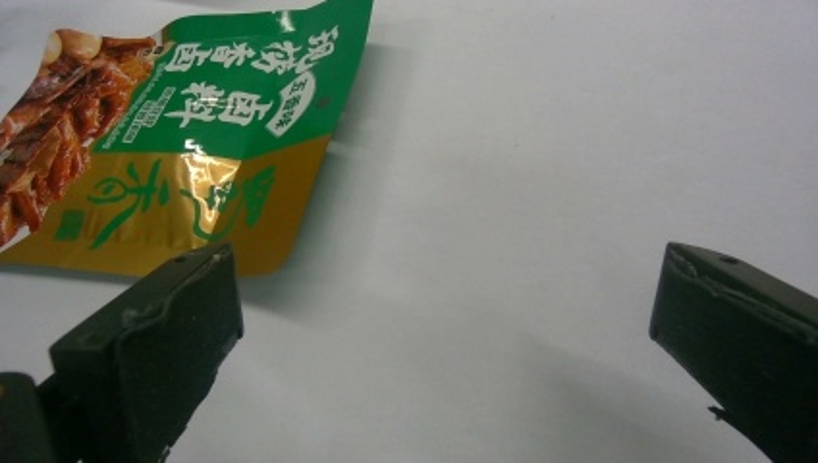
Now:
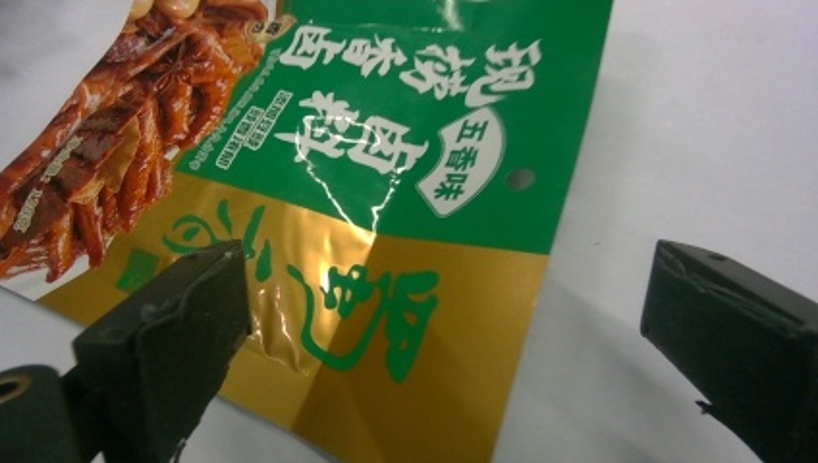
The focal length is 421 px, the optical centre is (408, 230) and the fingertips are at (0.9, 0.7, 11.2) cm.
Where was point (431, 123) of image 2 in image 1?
[274, 89]
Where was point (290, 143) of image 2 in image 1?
[176, 118]
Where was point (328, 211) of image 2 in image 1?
[206, 152]
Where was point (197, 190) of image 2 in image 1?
[110, 160]
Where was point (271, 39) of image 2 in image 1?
[157, 57]
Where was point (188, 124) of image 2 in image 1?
[98, 122]
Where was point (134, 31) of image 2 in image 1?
[47, 74]
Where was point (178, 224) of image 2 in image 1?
[98, 186]
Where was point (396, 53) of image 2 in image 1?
[248, 50]
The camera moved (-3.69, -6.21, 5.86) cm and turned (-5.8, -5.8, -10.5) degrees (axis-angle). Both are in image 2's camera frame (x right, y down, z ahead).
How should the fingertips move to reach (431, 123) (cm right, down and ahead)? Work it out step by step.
In image 1: (274, 89)
Lens distortion: small
Corrected for the turn = (274, 89) rotated by (5.8, 5.8, 10.5) degrees = (347, 25)
Shift in y = 25 - 123 = -98 px
Pixels from centre = 25 - 230 = -205 px
Depth = (focal length * move down - pixels from centre * move ahead) / shift = (421 * (-6.21) - (-205) * 5.86) / (-98) = (-2614.41 - (-1201.3)) / (-98) = -1413.11 / (-98) = 14.4 cm
Right of the camera = (x - centre x) * depth / focal length = (431 - 408) * 14.4 / 421 = 0.8 cm
Down from the camera = (y - centre y) * depth / focal length = (123 - 230) * 14.4 / 421 = -3.7 cm
Offset = (right, down, depth) - fingertips = (0.8, -3.7, 14.4) - (0.9, 0.7, 11.2) = (-0.1, -4.4, 3.2) cm
Between the fingers? no
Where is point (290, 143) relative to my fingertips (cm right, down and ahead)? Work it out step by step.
In image 1: (176, 118)
Lens distortion: small
Corrected for the turn = (176, 118) rotated by (5.8, 5.8, 10.5) degrees = (249, 41)
Shift in y = 41 - 143 = -102 px
Pixels from centre = 41 - 230 = -189 px
Depth = (focal length * move down - pixels from centre * move ahead) / shift = (421 * (-6.21) - (-189) * 5.86) / (-102) = (-2614.41 - (-1107.54)) / (-102) = -1506.87 / (-102) = 14.8 cm
Right of the camera = (x - centre x) * depth / focal length = (290 - 408) * 14.8 / 421 = -4.1 cm
Down from the camera = (y - centre y) * depth / focal length = (143 - 230) * 14.8 / 421 = -3.1 cm
Offset = (right, down, depth) - fingertips = (-4.1, -3.1, 14.8) - (0.9, 0.7, 11.2) = (-5.0, -3.8, 3.6) cm
Between the fingers? no
